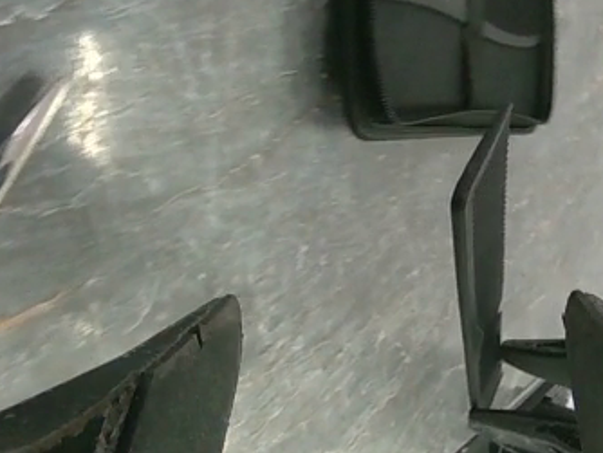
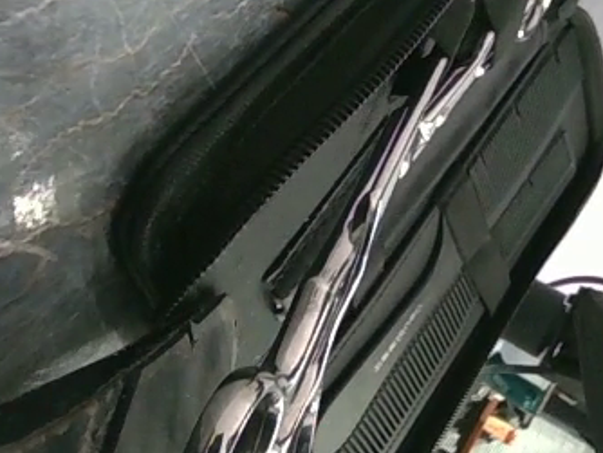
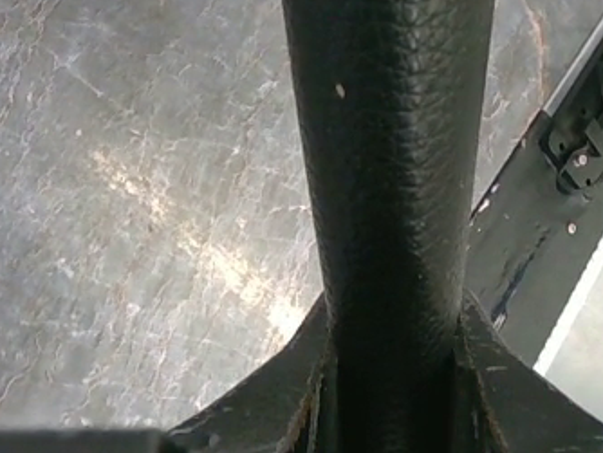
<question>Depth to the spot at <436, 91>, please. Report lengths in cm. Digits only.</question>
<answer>7.9</answer>
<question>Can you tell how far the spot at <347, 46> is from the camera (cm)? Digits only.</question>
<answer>7.6</answer>
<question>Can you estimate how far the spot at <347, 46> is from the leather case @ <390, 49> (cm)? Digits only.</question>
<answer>0.5</answer>
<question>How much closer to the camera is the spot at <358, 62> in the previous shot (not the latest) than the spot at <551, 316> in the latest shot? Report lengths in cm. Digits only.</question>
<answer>38.3</answer>
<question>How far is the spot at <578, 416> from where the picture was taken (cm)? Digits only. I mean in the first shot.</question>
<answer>12.9</answer>
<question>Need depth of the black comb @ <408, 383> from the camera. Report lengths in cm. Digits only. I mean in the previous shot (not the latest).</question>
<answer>24.2</answer>
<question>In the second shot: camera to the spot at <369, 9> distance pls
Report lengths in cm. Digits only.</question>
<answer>14.3</answer>
